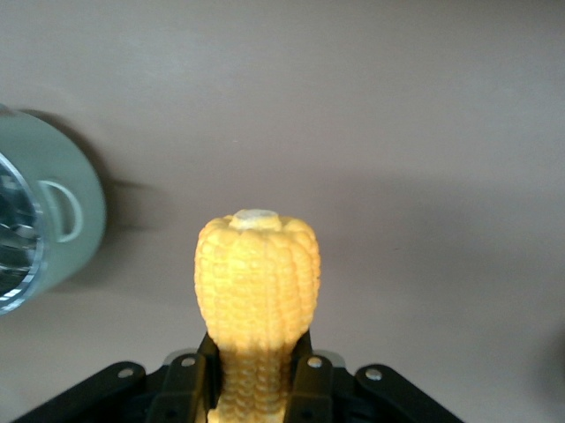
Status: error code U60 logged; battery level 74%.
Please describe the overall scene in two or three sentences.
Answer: A black gripper holds an upright yellow corn cob near the bottom centre of the view. At the left edge, a pale green, rounded object with a shiny metallic interior is partly visible. The background is a plain greyish surface with soft shadows.
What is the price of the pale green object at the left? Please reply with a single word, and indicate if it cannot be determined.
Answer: Unknown
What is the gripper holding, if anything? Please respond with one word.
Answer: Corn
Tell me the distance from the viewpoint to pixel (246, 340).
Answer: It's about 124 millimeters away.
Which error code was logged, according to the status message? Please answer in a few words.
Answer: Error code U60
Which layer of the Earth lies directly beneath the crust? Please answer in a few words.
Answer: The mantle
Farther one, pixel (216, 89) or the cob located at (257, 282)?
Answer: That would be pixel (216, 89).
